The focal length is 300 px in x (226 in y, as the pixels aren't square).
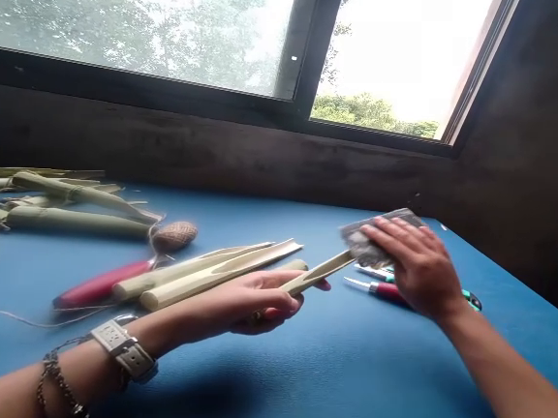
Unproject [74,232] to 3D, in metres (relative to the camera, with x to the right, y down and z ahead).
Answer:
(-0.266, 0.038, 0.470)

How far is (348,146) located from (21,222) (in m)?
0.608

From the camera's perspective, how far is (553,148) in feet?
2.228

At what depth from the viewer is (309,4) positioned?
0.578 meters

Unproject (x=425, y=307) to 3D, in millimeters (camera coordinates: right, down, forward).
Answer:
(144, 127, 292)

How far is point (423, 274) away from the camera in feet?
0.945

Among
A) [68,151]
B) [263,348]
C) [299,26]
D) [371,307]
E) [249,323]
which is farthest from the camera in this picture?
[68,151]

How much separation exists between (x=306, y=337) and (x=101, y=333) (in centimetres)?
18.2

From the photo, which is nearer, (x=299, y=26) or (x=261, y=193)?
(x=299, y=26)

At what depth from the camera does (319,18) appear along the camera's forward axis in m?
0.587

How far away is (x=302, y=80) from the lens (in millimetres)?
660

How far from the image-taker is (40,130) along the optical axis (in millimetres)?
748

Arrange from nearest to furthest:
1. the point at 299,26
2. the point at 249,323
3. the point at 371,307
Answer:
the point at 249,323 → the point at 371,307 → the point at 299,26

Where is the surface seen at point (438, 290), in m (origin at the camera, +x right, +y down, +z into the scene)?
(0.154, 0.104, 0.283)

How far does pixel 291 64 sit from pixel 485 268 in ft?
2.277

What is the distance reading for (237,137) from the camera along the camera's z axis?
2.386 ft

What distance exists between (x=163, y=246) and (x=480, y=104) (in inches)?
30.99

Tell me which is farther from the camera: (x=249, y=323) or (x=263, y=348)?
(x=263, y=348)

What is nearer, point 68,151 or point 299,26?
point 299,26

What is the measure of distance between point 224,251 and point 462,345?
12.39 inches

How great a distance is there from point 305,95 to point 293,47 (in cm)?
13.5

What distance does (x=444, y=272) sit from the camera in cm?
28.6

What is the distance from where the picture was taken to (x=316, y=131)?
0.704 metres
